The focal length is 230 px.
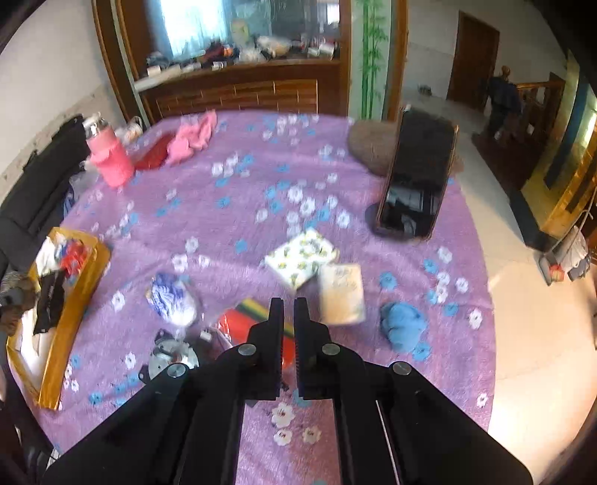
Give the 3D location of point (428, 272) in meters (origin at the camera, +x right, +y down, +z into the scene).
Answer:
(0.184, 0.035, 0.257)

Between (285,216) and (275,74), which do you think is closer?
(285,216)

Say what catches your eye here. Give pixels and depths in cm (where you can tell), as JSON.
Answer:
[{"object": "gold box", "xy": [75, 295]}, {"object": "pink-sleeved bottle", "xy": [108, 153], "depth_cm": 34.8}, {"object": "stand", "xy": [372, 212]}, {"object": "flowered tissue pack", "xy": [300, 257], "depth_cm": 25.5}, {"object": "beige sponge", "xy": [341, 293], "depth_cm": 24.1}]

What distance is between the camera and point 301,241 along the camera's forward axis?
270mm

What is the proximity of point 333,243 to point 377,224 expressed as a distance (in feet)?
0.202

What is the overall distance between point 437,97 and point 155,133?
4540 mm

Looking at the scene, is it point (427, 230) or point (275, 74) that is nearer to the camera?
point (427, 230)

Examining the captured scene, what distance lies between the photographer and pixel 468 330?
7.91 inches

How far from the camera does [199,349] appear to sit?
0.661ft

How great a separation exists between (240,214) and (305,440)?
30.3cm

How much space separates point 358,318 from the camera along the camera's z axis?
0.738 ft

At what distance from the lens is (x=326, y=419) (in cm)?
17.3

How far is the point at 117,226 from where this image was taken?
0.344 meters

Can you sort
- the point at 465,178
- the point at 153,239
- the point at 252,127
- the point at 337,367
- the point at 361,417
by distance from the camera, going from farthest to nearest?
the point at 465,178
the point at 252,127
the point at 153,239
the point at 337,367
the point at 361,417

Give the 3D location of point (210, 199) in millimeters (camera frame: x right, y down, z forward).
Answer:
(-126, -76, 360)

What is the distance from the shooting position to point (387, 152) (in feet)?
1.188

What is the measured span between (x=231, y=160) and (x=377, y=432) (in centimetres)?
45.4

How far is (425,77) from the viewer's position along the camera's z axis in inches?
105.07
